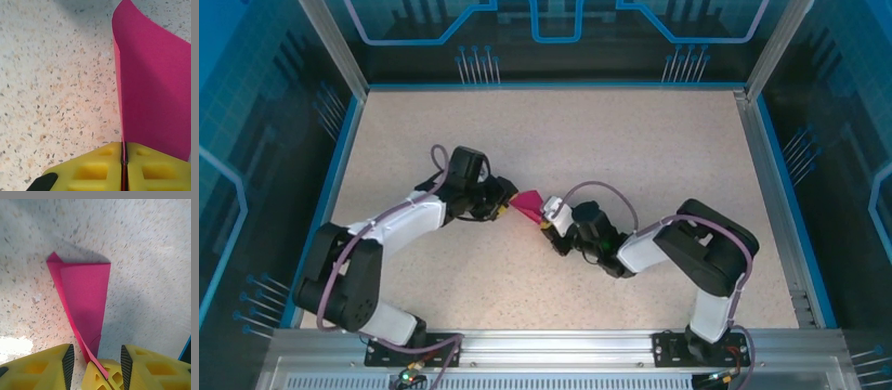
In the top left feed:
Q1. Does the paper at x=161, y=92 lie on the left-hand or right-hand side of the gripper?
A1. right

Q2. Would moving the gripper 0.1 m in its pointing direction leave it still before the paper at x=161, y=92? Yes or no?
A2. no

